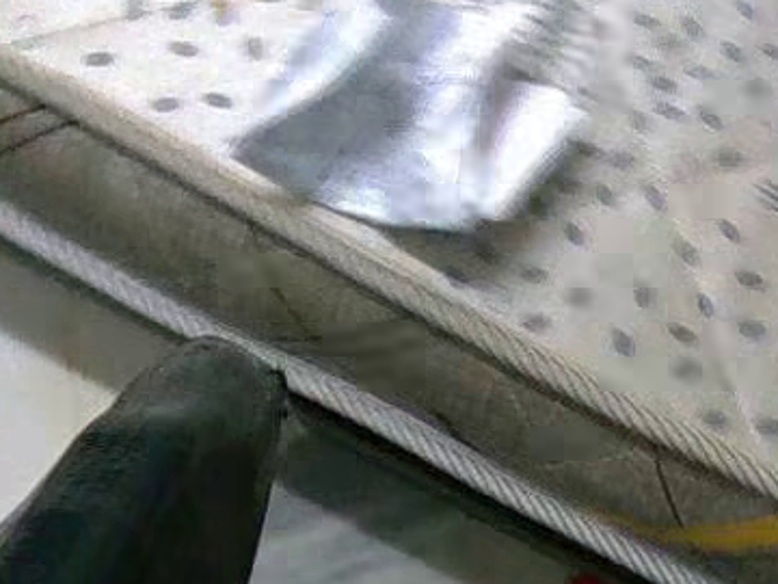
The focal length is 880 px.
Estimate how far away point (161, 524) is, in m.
0.07
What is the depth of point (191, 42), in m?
0.31
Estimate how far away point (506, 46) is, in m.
0.31
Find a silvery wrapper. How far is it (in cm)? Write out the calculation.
Position in the image: (403, 102)
Endpoints: (305, 40), (543, 173)
Span in the image = sqrt((543 - 305)^2 + (173 - 40)^2) = 273 px
Real span ≈ 9.7 cm
Depth = focal length * real span / span in the image = 880 * 9.7 / 273 = 31.3 cm
